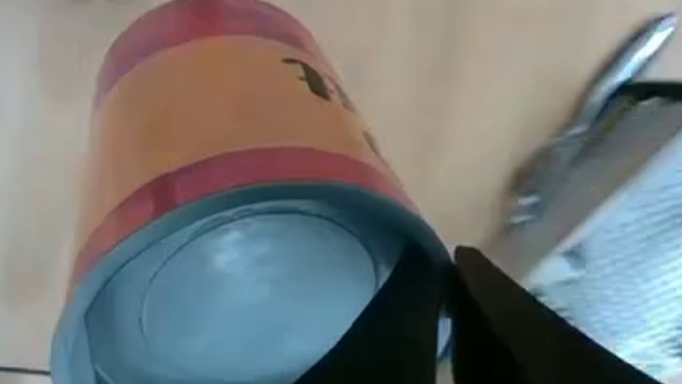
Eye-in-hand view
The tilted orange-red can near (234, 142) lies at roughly 10.0 cm from the camera.
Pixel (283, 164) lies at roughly 9.6 cm from the camera.
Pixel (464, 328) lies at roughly 8.5 cm from the camera.
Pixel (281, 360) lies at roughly 12.2 cm from the camera.
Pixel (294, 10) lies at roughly 31.1 cm from the camera.
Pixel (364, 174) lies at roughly 10.0 cm from the camera.
